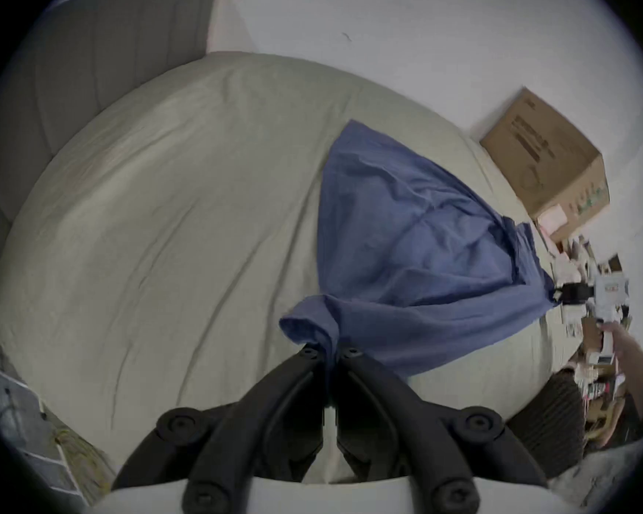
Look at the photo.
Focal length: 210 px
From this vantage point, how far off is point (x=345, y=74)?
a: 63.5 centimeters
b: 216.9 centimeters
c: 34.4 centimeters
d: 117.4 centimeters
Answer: a: 63.5 centimeters
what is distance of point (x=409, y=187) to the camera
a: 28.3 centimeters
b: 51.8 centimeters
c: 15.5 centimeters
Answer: a: 28.3 centimeters
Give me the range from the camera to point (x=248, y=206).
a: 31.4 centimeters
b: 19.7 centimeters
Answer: b: 19.7 centimeters
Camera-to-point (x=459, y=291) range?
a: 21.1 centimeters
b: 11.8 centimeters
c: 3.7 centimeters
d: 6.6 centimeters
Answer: a: 21.1 centimeters
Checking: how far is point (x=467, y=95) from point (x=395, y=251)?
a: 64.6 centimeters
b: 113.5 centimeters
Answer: b: 113.5 centimeters
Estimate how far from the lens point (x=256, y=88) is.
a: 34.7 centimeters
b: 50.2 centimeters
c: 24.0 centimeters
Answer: a: 34.7 centimeters
